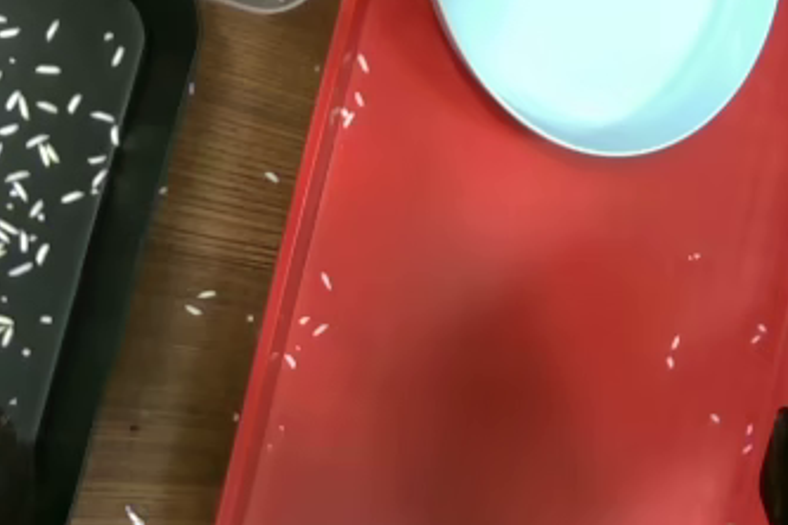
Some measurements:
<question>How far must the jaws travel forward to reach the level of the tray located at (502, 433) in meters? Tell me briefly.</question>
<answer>0.173 metres more.</answer>
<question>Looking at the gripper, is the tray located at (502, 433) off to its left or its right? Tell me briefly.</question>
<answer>Looks like right.</answer>
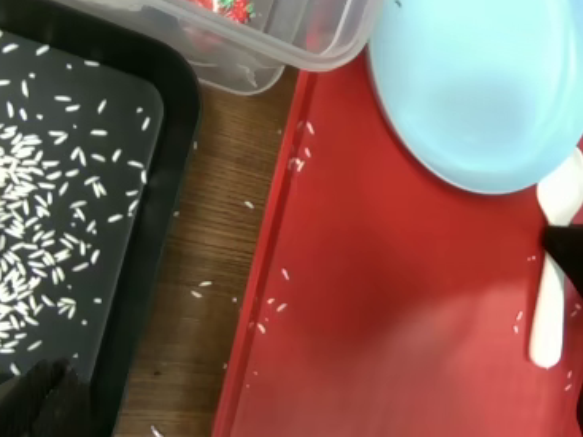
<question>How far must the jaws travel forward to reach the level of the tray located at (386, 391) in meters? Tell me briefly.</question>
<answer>0.166 metres more.</answer>
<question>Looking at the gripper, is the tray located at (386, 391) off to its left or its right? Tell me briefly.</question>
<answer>Looks like right.</answer>
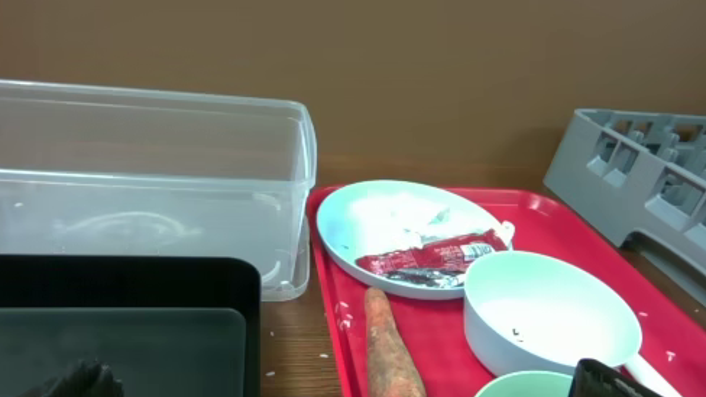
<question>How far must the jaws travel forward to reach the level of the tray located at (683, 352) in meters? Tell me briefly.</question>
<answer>0.211 metres more.</answer>
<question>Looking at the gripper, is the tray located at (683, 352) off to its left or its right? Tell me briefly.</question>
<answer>Looks like right.</answer>
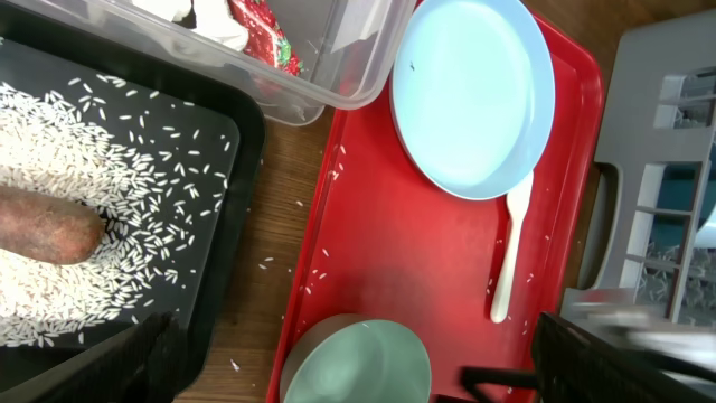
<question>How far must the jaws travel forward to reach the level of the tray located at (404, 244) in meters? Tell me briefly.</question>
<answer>0.196 metres more.</answer>
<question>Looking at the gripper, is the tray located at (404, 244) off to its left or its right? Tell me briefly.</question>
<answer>Looks like right.</answer>
